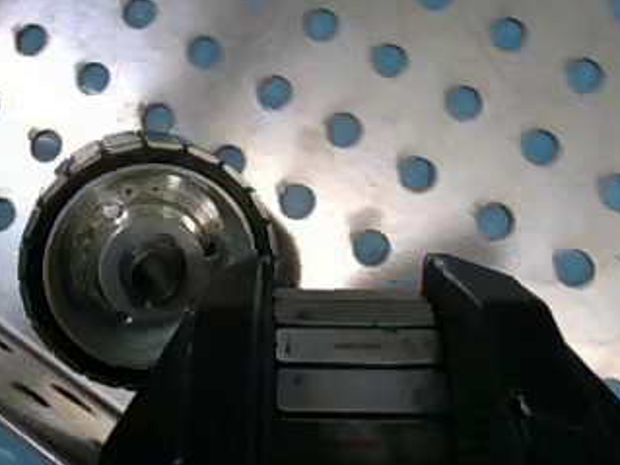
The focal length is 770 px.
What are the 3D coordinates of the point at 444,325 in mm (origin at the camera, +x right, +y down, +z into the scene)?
(15, 11, 90)

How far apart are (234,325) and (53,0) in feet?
0.356

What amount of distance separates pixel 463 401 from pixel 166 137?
0.086 meters

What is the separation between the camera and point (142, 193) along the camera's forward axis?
14.2cm

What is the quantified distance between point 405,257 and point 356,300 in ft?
0.169

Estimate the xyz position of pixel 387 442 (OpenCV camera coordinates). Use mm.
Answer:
(8, 23, 83)

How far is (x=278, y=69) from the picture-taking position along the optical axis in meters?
0.151

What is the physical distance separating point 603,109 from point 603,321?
0.129 feet

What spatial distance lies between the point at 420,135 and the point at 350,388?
0.241 ft

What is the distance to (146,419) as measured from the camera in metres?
0.070

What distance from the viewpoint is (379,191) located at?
0.148 metres

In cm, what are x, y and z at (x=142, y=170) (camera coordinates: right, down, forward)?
(-3.1, -1.2, 14.2)

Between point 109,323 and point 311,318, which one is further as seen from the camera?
point 109,323

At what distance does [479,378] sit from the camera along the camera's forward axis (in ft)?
0.250

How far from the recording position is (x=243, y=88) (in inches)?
5.95

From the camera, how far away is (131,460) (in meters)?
0.067

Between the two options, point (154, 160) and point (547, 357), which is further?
point (154, 160)

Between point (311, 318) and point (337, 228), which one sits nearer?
point (311, 318)

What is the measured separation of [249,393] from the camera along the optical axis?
0.229 feet

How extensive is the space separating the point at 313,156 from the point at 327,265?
2.1 centimetres

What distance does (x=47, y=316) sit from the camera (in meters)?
0.138
